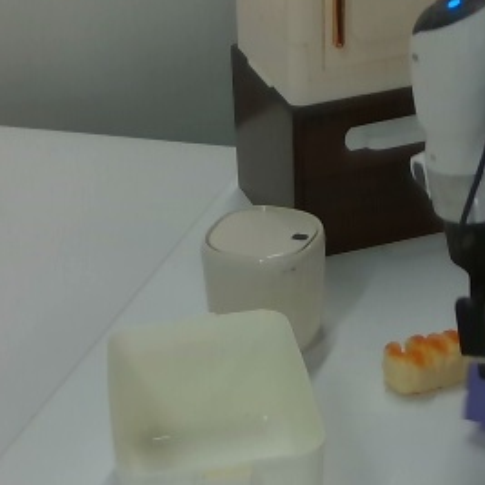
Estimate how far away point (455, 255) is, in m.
0.998
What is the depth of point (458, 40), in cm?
85.8
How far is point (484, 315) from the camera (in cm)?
97.8
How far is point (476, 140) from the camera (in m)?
0.906
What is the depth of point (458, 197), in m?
0.941
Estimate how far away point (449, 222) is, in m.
0.986
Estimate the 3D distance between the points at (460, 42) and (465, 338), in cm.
26.6
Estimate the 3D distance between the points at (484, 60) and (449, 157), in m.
0.086
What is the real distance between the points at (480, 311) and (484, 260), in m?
0.045
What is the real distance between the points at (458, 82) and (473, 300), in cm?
20.0
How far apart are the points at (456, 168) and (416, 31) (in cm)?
11.5
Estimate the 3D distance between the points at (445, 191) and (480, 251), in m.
0.066
